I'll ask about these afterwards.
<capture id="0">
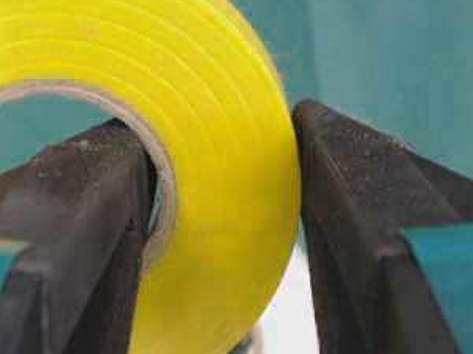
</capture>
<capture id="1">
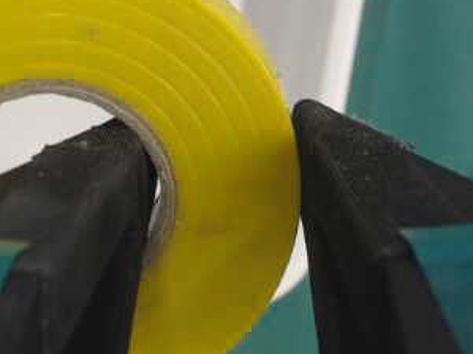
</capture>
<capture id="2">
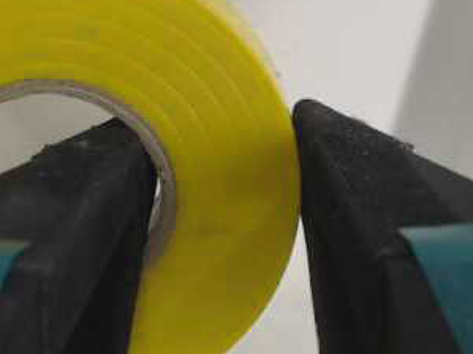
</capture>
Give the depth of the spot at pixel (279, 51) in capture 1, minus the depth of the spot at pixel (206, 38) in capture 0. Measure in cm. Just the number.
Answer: 25.3
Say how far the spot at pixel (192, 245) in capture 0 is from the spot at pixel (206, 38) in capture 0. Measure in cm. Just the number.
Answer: 2.8
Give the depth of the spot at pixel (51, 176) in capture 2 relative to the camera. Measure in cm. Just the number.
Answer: 10.4
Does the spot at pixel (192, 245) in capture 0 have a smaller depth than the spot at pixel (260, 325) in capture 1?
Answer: yes
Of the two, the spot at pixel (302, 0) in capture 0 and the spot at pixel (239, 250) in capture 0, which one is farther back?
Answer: spot at pixel (302, 0) in capture 0
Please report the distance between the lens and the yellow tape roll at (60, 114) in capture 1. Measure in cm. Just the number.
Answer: 38.6
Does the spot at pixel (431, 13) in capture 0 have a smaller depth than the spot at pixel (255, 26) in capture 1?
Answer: yes
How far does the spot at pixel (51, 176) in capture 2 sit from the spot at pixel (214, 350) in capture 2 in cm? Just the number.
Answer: 4.5
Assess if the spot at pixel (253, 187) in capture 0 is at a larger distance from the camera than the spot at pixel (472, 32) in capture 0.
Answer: no
